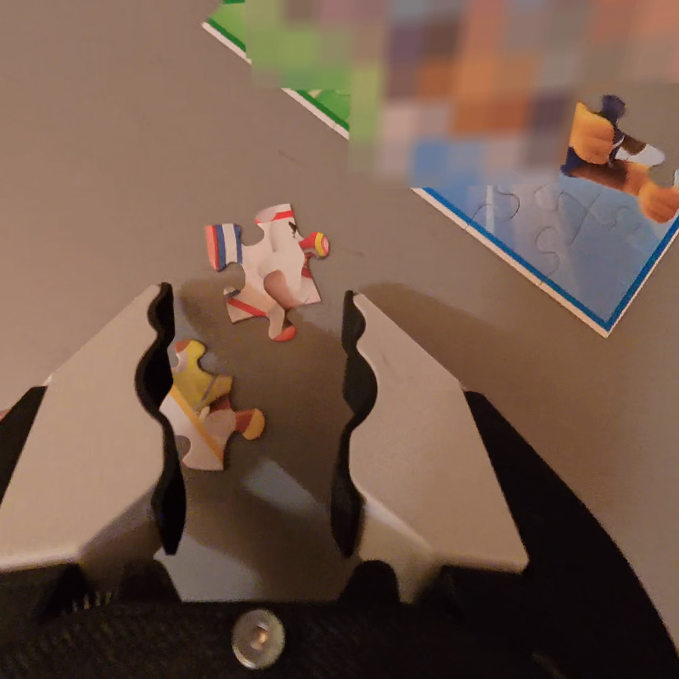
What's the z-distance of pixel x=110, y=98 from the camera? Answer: about 155 millimetres
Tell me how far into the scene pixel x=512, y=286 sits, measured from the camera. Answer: about 181 millimetres
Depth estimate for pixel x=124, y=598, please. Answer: about 60 millimetres
